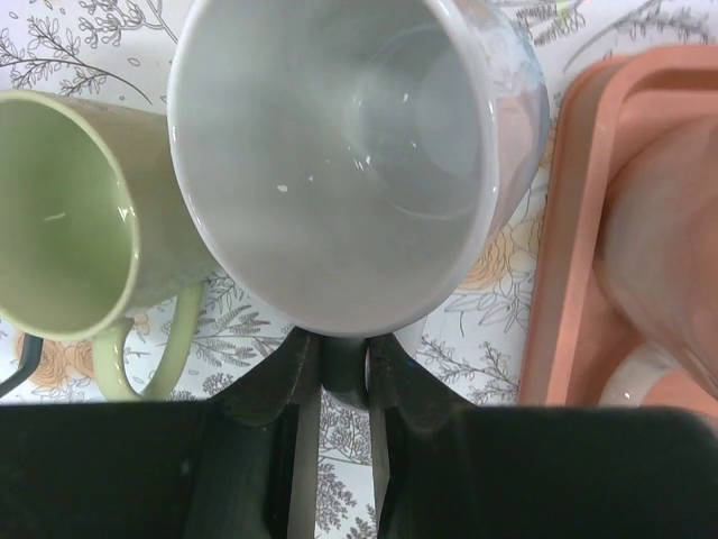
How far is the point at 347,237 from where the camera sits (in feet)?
0.469

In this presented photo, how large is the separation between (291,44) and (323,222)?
0.172 ft

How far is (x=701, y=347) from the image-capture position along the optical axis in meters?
0.103

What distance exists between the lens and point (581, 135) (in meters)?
0.160

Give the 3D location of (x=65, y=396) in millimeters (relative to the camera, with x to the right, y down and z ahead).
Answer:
(-190, 82, 290)

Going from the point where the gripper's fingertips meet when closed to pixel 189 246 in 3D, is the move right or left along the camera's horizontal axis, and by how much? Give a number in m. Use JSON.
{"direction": "left", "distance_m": 0.063}

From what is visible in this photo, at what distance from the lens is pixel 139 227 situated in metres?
0.143

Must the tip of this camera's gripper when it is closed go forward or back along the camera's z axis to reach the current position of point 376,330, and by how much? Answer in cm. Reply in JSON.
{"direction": "back", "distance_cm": 4.4}

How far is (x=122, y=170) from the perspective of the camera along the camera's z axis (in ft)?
0.457

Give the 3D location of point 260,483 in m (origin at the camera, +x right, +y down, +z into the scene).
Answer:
(-0.011, 0.026, 0.055)

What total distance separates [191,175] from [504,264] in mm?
143

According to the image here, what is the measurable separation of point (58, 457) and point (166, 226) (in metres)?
0.136

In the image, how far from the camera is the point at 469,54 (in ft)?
0.243

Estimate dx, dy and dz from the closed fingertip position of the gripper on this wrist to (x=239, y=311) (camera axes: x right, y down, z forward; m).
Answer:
(-0.059, 0.003, 0.092)

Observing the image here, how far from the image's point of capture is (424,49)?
142 mm

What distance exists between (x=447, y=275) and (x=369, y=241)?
0.055m

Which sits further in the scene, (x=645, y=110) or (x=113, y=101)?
(x=113, y=101)

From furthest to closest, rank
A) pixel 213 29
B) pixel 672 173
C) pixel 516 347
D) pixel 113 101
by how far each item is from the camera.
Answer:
pixel 113 101, pixel 516 347, pixel 672 173, pixel 213 29

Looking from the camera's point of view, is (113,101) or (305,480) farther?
(113,101)

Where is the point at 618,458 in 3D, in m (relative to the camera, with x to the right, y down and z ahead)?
(0.019, 0.013, 0.031)

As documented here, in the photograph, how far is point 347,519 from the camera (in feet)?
0.844

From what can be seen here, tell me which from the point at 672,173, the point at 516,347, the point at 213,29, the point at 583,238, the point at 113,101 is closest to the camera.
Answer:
the point at 213,29

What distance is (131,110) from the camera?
6.72 inches

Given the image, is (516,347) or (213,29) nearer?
(213,29)

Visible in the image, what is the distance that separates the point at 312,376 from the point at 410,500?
0.126 ft

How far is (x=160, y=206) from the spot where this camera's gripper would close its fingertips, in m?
0.077

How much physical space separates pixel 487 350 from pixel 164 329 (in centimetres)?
18.1
